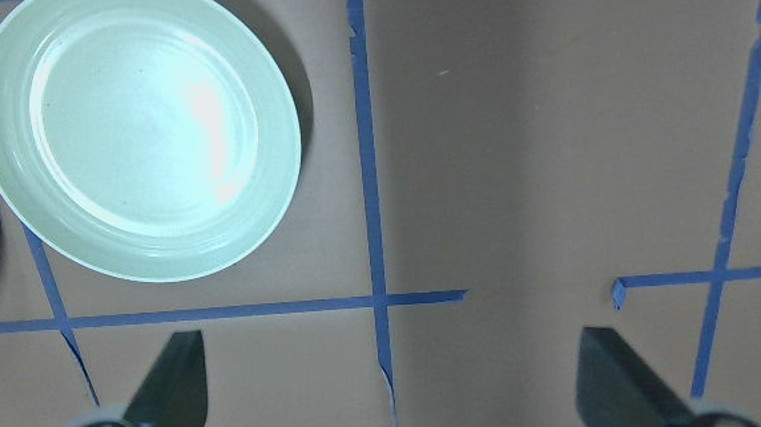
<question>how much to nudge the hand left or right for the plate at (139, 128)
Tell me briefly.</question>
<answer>Around 14.7 cm left.</answer>
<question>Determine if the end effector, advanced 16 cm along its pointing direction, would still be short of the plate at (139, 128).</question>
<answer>yep</answer>
